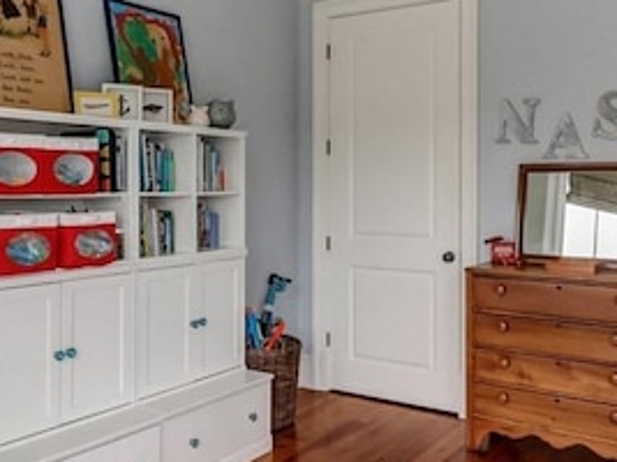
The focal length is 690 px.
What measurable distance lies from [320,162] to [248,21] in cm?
92

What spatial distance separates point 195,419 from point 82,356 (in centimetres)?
55

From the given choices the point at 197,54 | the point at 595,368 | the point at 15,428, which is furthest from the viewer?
the point at 197,54

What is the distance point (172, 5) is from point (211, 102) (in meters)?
0.55

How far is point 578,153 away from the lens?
328cm

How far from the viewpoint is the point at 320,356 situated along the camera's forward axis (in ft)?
13.8

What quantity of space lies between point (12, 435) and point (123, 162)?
1058 millimetres

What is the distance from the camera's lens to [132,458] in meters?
2.61

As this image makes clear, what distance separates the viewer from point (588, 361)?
2.89m

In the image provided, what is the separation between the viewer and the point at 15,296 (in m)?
2.38

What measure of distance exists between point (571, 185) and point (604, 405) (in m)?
1.02

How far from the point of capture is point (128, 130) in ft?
9.07

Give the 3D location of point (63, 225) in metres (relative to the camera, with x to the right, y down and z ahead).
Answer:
(-0.88, -0.03, 2.52)

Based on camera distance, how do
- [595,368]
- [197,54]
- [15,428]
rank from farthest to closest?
1. [197,54]
2. [595,368]
3. [15,428]

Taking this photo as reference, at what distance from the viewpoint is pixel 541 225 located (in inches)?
131

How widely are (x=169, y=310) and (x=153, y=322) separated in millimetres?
94

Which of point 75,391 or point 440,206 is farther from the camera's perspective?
point 440,206

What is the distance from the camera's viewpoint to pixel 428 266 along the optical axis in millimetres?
3762

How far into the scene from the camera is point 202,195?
3.10 m

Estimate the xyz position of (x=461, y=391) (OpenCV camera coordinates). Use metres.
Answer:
(0.82, 0.85, 3.70)

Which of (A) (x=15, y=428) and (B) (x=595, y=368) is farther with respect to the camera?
(B) (x=595, y=368)

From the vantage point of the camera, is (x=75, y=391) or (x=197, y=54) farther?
(x=197, y=54)

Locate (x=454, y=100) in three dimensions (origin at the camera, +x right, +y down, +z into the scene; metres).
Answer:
(0.79, -0.71, 3.63)
